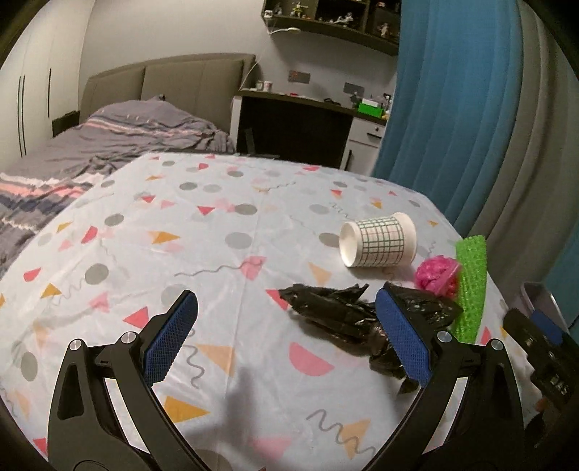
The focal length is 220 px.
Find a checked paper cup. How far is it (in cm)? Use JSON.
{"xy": [379, 244], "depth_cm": 22.1}
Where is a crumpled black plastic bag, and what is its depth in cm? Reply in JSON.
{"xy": [336, 315], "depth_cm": 15.9}
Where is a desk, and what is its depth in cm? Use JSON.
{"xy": [300, 119], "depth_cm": 132.2}
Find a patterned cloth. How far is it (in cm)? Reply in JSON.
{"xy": [224, 254], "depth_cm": 23.3}
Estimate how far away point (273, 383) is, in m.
0.13
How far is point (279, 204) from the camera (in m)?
0.34
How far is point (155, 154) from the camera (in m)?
0.46
